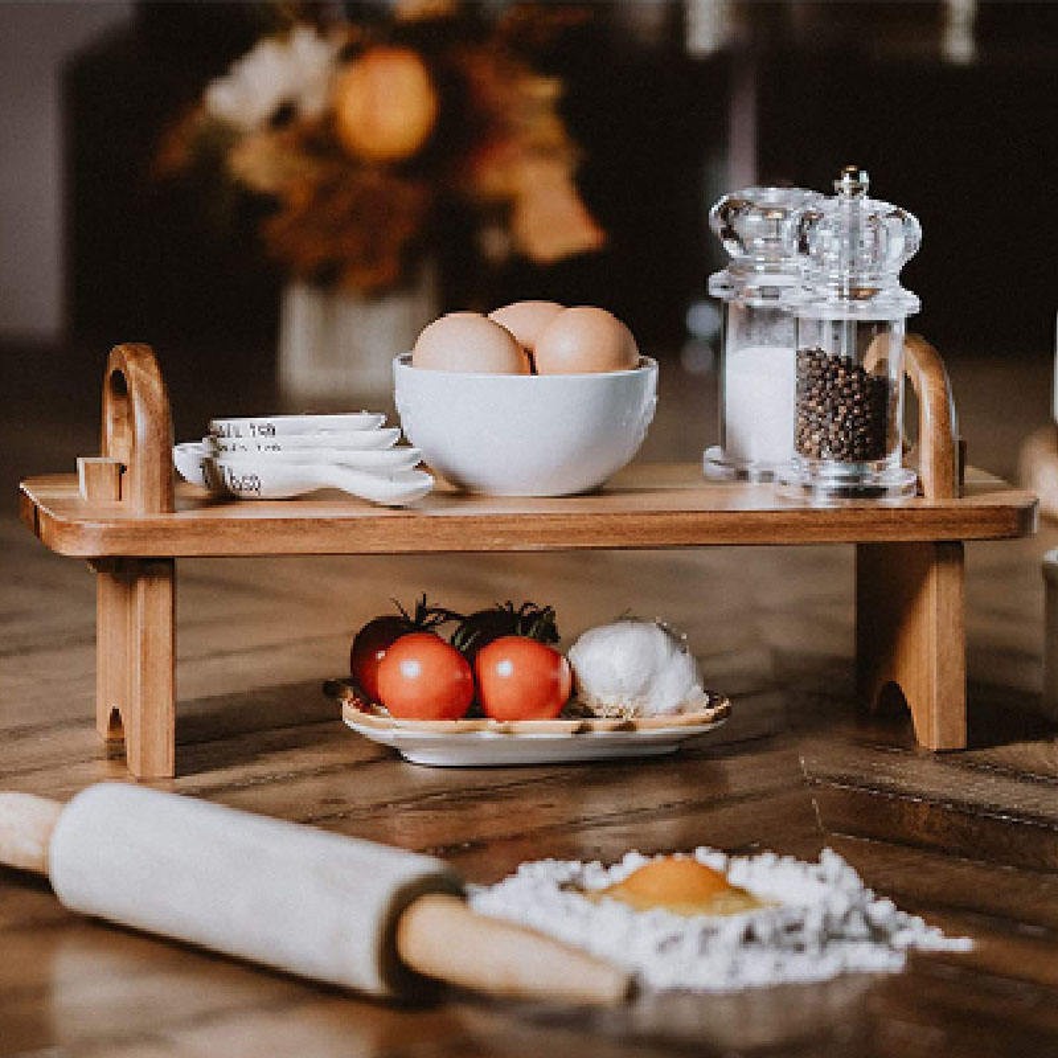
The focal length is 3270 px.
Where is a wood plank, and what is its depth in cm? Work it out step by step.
Location: (515, 519)
Edges: (23, 519), (1030, 511)
Span in the image = √((1030 − 23)² + (519 − 511)²) = 1007 px
True span ≈ 46.8 cm
Depth = focal length × true span ÷ span in the image = 3270 × 46.8 ÷ 1007 = 152.0 cm
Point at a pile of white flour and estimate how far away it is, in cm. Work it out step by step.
Location: (720, 946)
Edges: (474, 906), (970, 942)
Span in the image = √((970 − 474)² + (942 − 906)²) = 497 px
True span ≈ 19.4 cm
Depth = focal length × true span ÷ span in the image = 3270 × 19.4 ÷ 497 = 127.6 cm
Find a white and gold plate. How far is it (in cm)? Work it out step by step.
Location: (525, 733)
Edges: (343, 717), (712, 729)
Span in the image = √((712 − 343)² + (729 − 717)²) = 369 px
True span ≈ 17.3 cm
Depth = focal length × true span ÷ span in the image = 3270 × 17.3 ÷ 369 = 153.3 cm
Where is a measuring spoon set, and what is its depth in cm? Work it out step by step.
Location: (306, 459)
Edges: (173, 454), (419, 462)
Span in the image = √((419 − 173)² + (462 − 454)²) = 246 px
True span ≈ 11.5 cm
Depth = focal length × true span ÷ span in the image = 3270 × 11.5 ÷ 246 = 152.9 cm
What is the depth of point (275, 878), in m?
1.258
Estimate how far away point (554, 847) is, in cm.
141.9
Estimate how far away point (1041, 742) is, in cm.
161.9
